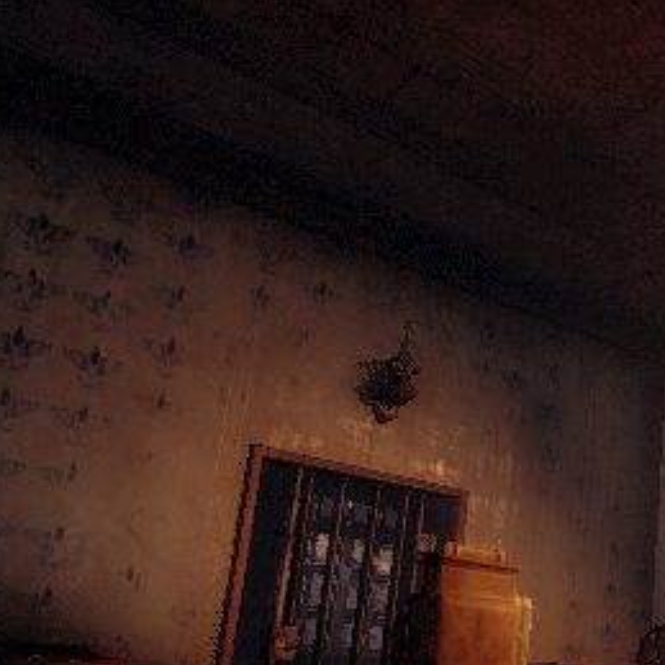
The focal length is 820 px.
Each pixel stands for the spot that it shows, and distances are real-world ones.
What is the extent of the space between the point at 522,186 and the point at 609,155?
0.61 meters

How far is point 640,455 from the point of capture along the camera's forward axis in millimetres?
6722

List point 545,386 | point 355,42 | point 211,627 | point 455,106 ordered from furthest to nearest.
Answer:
point 545,386 > point 211,627 > point 455,106 > point 355,42

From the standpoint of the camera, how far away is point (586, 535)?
625cm

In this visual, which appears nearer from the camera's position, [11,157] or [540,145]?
[540,145]

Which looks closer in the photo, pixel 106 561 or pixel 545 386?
pixel 106 561

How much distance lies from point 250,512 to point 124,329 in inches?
50.6

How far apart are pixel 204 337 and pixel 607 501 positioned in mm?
3537

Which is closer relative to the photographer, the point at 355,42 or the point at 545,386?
the point at 355,42

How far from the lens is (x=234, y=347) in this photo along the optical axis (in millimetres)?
5261

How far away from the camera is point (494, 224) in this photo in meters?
5.58

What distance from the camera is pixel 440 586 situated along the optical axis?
2.47 meters

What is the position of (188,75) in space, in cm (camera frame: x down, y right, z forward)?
(-129, -71, 465)

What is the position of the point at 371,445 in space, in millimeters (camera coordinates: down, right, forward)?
(786, 280, 5543)

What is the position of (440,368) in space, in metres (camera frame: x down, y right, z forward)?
(0.28, 0.81, 5.95)

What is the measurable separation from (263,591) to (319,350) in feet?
8.49

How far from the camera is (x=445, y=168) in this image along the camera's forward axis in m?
5.03

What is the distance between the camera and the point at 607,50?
383 cm

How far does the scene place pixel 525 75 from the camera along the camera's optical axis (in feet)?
13.5

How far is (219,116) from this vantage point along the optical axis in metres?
4.97

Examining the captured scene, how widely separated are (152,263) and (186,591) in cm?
195

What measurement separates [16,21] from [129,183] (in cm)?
100

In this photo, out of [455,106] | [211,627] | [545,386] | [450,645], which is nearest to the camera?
[450,645]
